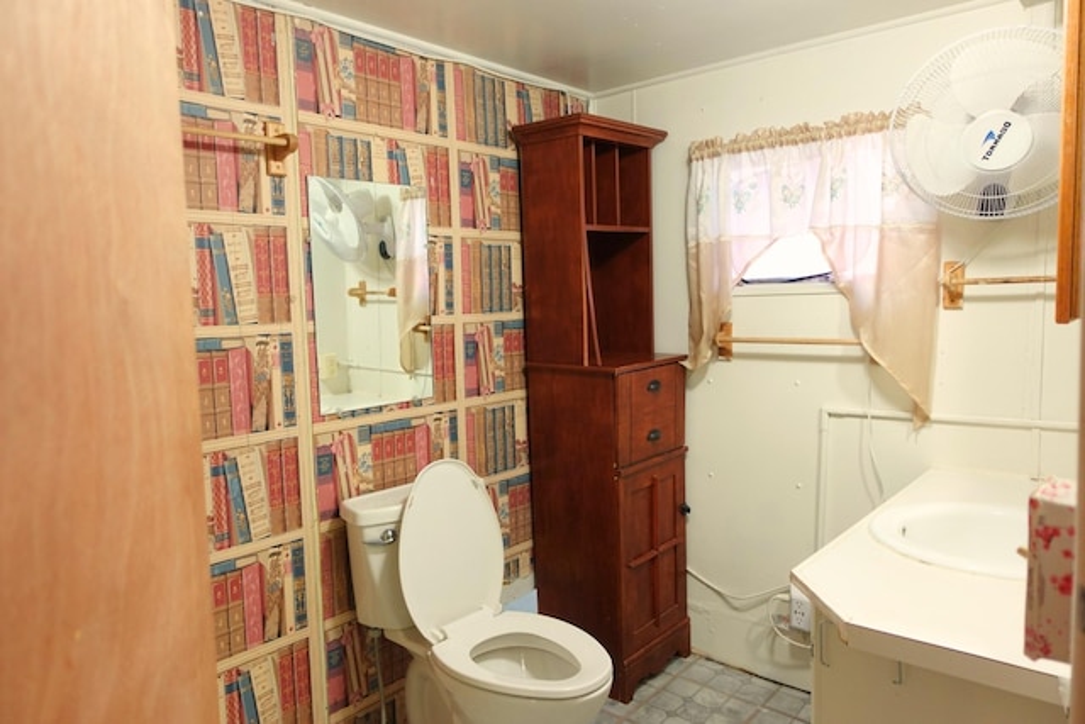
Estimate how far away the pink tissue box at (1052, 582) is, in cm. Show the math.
Edge pixels: (1052, 478), (1046, 659)
Physical span ~ 11.3 cm
Apparent span = sqrt((1052 - 1046)**2 + (659 - 478)**2) = 181 px
Focal length ~ 710 px
Distance from the camera = focal length * physical span / apparent span = 710 * 11.3 / 181 = 44.3 cm
